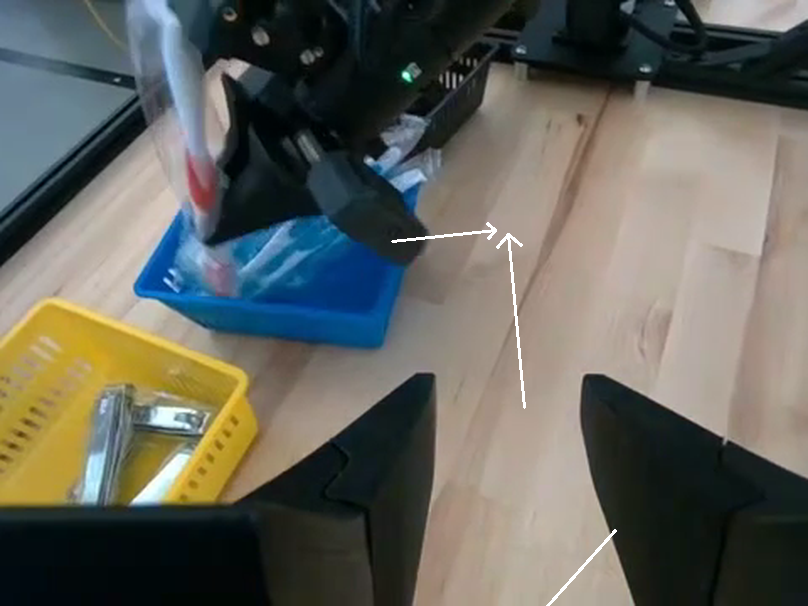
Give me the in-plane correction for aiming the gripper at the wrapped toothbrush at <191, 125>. left 12.9 centimetres, up 5.0 centimetres
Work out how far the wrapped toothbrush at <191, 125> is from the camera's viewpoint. 23.6 centimetres
